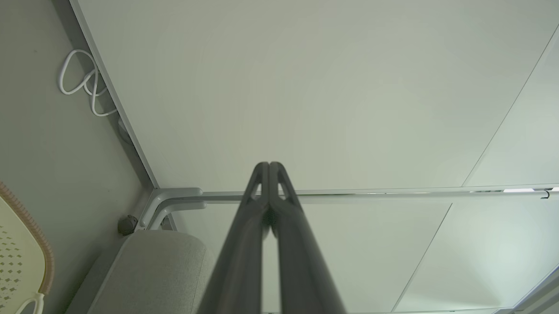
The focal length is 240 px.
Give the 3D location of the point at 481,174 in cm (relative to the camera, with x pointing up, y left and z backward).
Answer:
(-6.3, -73.9, -84.1)

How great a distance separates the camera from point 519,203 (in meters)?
0.914

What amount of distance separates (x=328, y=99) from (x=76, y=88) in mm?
674

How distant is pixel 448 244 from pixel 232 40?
1241 mm

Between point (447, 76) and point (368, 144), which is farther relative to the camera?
point (368, 144)

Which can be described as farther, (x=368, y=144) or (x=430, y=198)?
(x=430, y=198)

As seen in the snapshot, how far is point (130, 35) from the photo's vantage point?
0.547 m

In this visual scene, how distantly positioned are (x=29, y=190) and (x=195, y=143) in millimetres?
401

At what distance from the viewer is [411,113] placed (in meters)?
0.687

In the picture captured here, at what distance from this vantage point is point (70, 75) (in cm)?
57.5

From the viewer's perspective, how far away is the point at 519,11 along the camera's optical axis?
0.523 m

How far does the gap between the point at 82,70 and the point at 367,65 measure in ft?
2.539

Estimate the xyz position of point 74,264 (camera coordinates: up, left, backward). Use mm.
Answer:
(-275, 520, -567)

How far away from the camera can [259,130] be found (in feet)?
2.346

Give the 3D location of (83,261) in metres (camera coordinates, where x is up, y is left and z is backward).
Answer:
(-0.278, 0.518, -0.591)

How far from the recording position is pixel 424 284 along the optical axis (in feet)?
4.285

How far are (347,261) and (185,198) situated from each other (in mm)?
816

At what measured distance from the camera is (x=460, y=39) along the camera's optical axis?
56.4cm

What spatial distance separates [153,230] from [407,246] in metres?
1.057

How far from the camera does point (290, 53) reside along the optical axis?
22.93 inches

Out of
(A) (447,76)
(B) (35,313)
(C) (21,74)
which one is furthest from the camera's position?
(A) (447,76)

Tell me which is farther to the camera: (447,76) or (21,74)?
(447,76)

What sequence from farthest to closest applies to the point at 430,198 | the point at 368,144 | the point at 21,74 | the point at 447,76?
the point at 430,198
the point at 368,144
the point at 447,76
the point at 21,74
